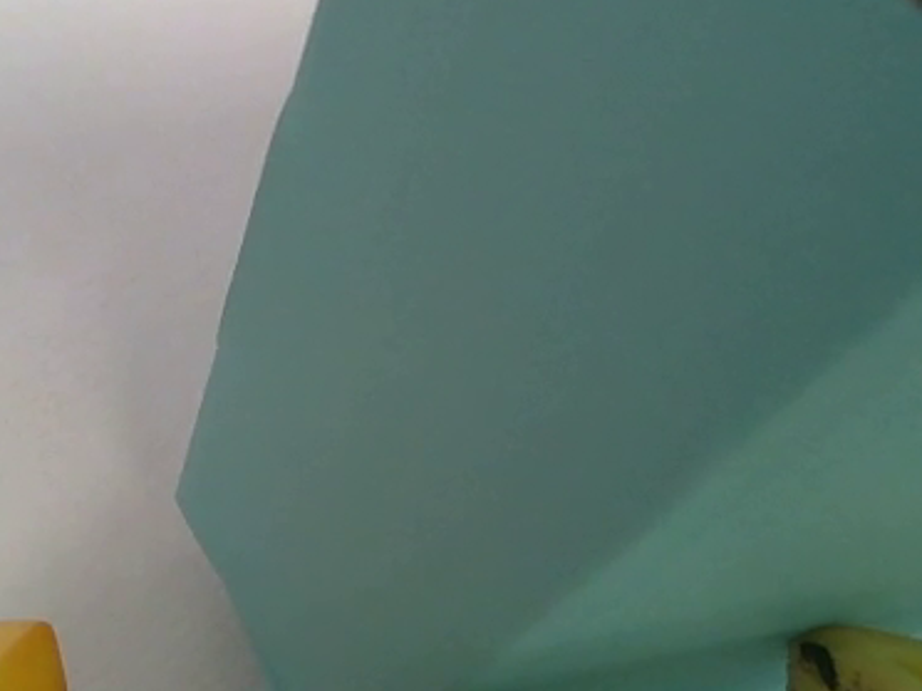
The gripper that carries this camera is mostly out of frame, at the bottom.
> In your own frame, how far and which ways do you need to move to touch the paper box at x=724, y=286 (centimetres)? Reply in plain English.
Should be 1.4 cm right, 5.1 cm up and 2.3 cm back.
